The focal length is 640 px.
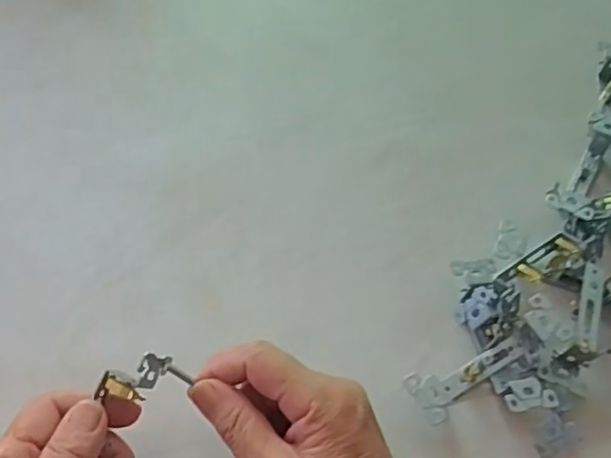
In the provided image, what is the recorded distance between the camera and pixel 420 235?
476mm

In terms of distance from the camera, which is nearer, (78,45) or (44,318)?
(44,318)

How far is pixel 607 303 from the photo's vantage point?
0.442 meters

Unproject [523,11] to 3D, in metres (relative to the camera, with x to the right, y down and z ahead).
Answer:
(0.204, -0.204, 0.616)

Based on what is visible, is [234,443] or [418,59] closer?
[234,443]

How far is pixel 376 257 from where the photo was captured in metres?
0.466

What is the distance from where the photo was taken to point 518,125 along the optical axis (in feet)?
1.765

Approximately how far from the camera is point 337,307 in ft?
1.457

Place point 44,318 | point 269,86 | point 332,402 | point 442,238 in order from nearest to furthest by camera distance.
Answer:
point 332,402 → point 44,318 → point 442,238 → point 269,86

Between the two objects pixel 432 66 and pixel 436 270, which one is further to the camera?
pixel 432 66

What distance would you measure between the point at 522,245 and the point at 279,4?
0.328 m

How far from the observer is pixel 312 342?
431 millimetres

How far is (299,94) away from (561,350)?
0.950 feet

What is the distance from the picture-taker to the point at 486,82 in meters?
0.568

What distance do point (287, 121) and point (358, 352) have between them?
8.20 inches

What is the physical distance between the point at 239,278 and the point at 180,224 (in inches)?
2.39

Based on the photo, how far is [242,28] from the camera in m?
0.594

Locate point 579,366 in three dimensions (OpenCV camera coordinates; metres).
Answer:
(0.174, 0.088, 0.420)

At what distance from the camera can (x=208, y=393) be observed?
13.20 inches

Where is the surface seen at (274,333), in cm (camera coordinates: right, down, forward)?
(-2.1, 7.1, 43.3)

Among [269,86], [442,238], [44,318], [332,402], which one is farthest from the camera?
[269,86]

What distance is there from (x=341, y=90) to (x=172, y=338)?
0.264 meters

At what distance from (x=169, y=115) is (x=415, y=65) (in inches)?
8.73
